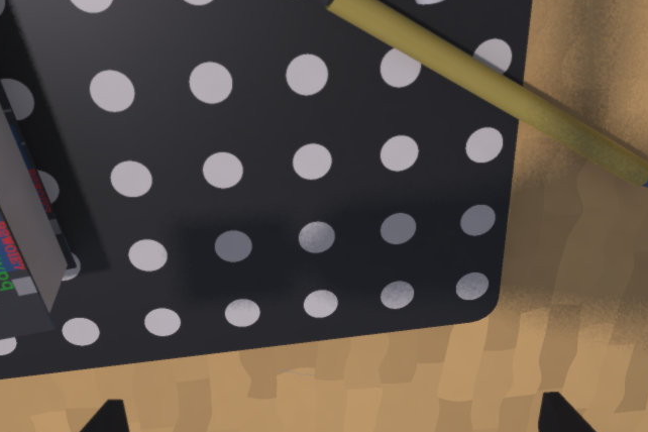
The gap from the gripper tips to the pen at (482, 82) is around 9 centimetres.
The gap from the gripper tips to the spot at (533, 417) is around 15 centimetres.
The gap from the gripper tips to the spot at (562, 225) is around 11 centimetres.
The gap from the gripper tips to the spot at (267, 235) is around 7 centimetres.
